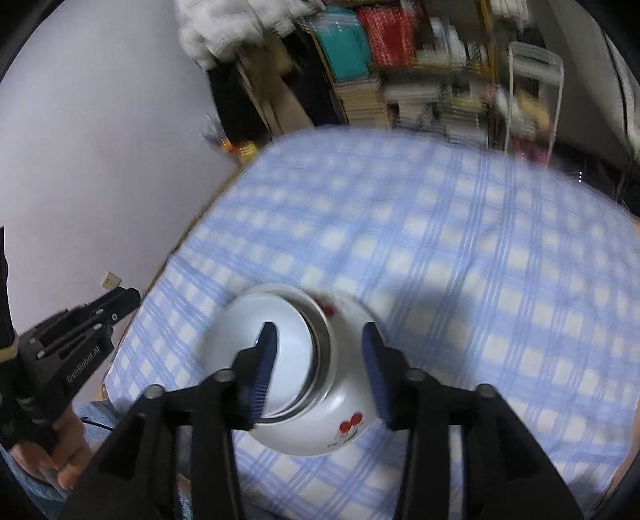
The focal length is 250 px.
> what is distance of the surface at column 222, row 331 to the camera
approx. 22.1 centimeters
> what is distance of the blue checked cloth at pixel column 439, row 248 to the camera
approx. 27.7 centimeters
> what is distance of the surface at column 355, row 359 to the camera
approx. 23.9 centimeters
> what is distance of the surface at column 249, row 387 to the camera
approx. 7.2 centimeters
